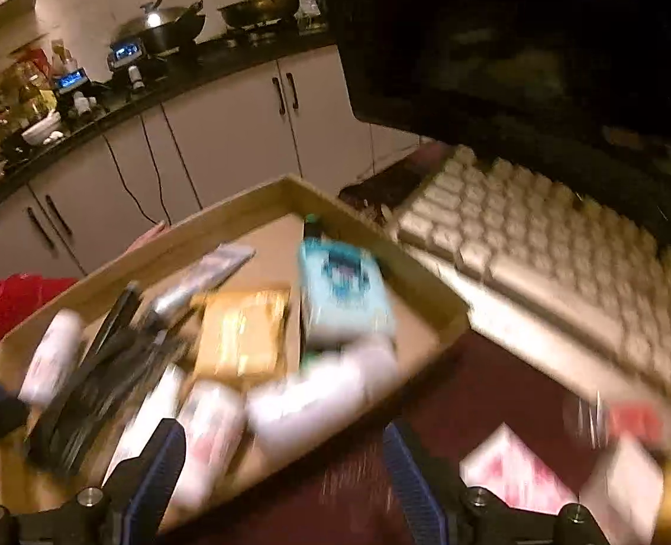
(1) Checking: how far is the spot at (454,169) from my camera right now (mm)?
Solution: 292
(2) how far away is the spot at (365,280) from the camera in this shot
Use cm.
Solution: 22.8
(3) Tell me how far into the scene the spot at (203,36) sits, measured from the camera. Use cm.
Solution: 108.1
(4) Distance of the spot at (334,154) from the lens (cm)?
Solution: 131.5
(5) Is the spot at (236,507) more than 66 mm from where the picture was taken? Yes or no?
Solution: Yes
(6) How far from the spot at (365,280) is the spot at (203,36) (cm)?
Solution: 132.1
